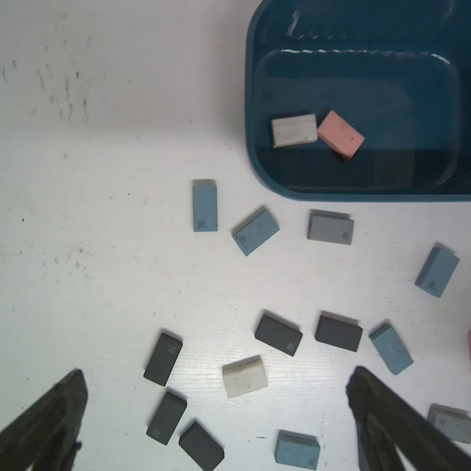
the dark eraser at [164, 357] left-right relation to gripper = left
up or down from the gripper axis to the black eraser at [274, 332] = down
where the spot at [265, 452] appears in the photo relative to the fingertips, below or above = below
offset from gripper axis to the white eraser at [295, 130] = right 3 inches / up 2 inches
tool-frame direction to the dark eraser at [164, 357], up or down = down
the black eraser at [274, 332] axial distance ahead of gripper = 5 inches
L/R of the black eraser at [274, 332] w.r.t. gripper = right
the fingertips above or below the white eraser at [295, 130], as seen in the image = below
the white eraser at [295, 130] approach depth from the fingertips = 9 inches
